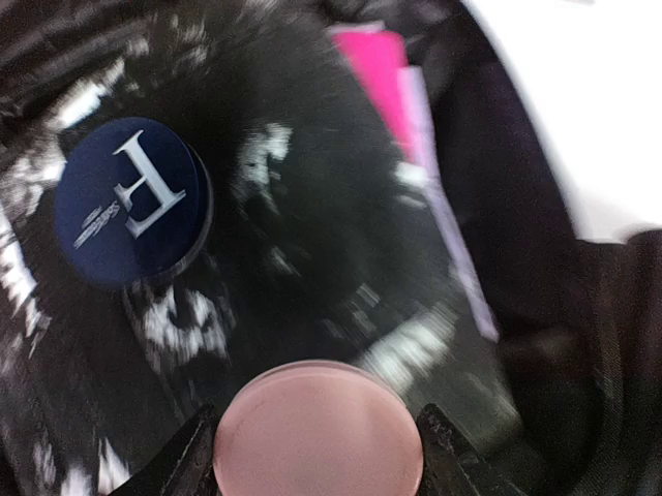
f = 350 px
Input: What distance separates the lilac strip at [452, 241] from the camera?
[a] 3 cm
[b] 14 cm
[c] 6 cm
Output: [b]
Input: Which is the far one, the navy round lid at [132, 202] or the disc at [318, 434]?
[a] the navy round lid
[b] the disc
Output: [a]
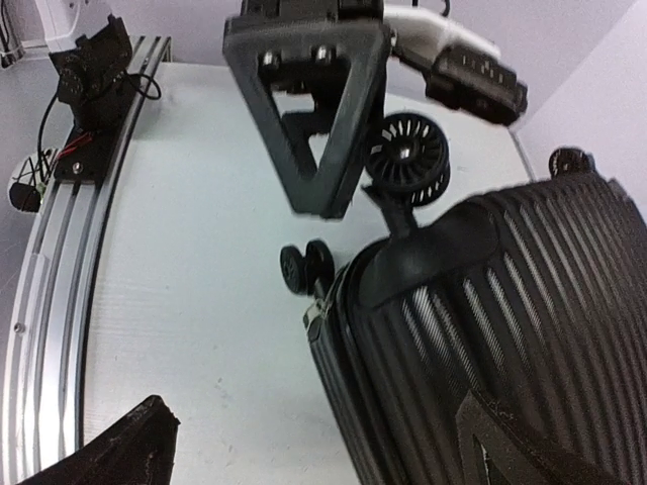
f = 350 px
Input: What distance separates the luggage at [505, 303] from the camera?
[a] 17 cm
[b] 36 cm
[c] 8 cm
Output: [a]
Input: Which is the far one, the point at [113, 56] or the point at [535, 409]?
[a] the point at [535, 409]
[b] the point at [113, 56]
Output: [b]
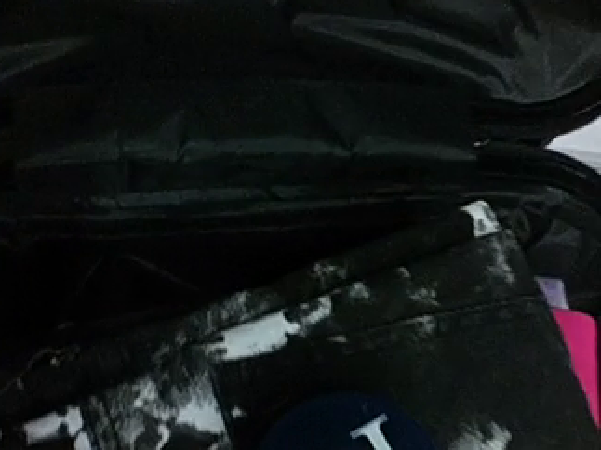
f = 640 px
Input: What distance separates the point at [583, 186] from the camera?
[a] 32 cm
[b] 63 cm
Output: [a]
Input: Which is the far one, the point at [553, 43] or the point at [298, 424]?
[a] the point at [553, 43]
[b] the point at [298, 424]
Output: [a]
